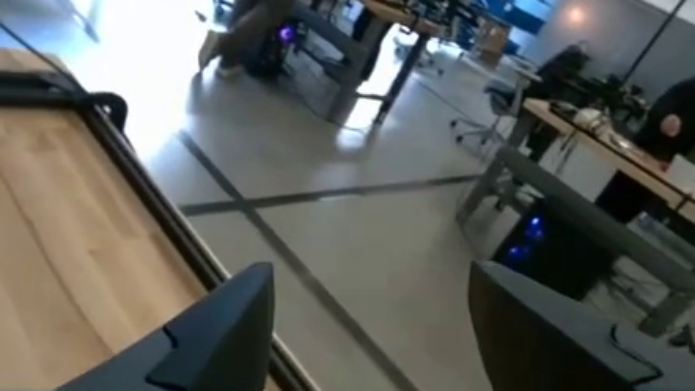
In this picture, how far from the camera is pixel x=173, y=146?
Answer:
94.8 in
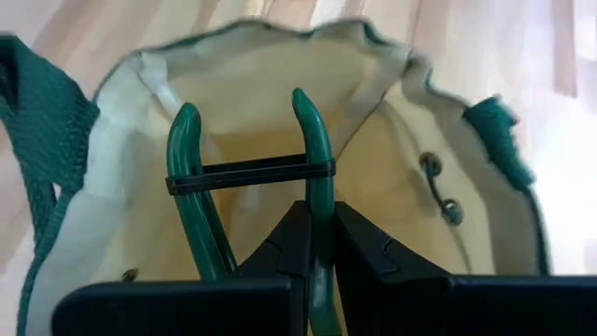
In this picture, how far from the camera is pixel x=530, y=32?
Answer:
12.0 in
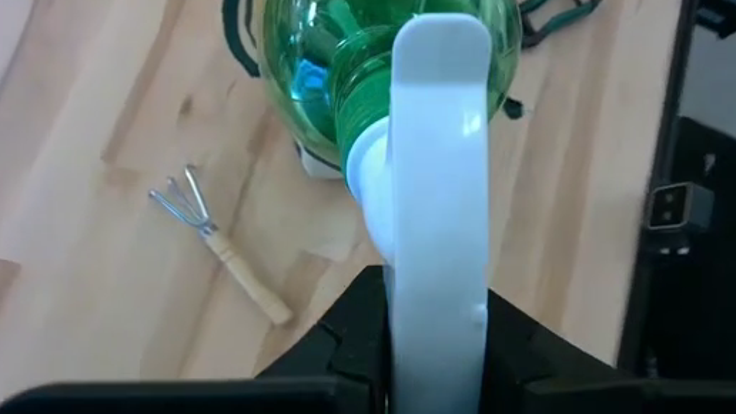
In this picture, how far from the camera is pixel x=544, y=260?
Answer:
17.1 in
